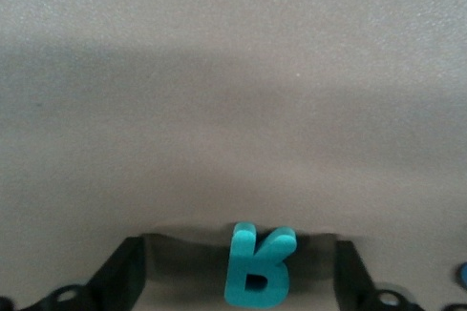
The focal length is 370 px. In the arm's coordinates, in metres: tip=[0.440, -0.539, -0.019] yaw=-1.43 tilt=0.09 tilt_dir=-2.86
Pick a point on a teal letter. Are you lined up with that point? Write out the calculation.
Teal letter: pixel (258, 278)
Where the gripper would land: (239, 262)
Error right in the picture ≈ 0.008 m
Error up in the picture ≈ 0.003 m
Picture right, in the arm's axes = (cos(yaw), sin(yaw)) = (cos(-1.43), sin(-1.43)) = (0.140, -0.990)
Picture up, in the arm's axes = (-sin(yaw), cos(yaw)) = (0.990, 0.140)
Move = error right × picture right + error up × picture up = 0.008 × (0.140, -0.990) + 0.003 × (0.990, 0.140) = (0.004, -0.007) m
Target = tip + move = (0.440, -0.539) + (0.004, -0.007) = (0.444, -0.546) m
Length of the move = √(0.004² + (-0.007)²) = 0.008 m
Lined up (within 0.02 m)? 0.008 < 0.02, so yes
